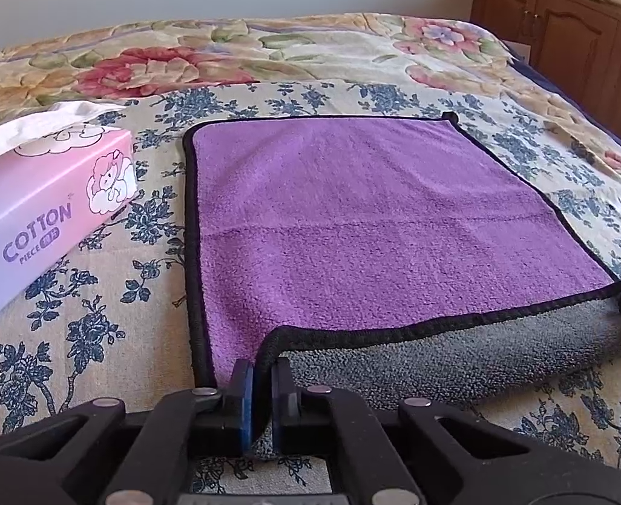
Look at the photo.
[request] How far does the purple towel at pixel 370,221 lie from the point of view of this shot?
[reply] 29.2 centimeters.
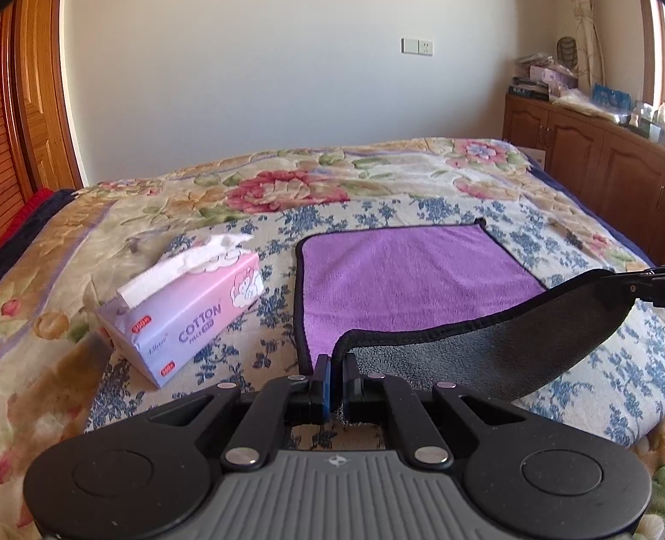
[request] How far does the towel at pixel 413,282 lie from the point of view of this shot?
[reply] 34.4 centimeters.
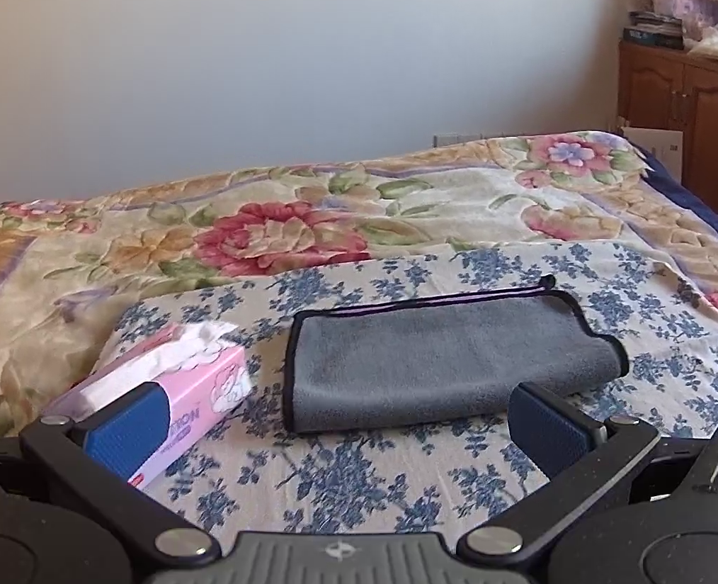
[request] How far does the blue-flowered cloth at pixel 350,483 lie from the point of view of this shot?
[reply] 36.0 centimeters.
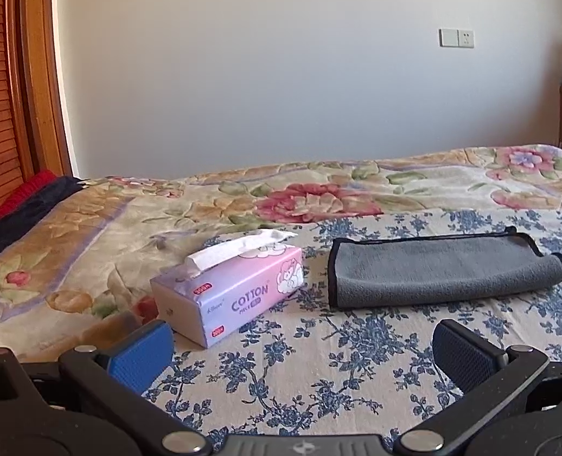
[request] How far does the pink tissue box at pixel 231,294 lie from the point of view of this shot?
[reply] 39.5 centimeters.
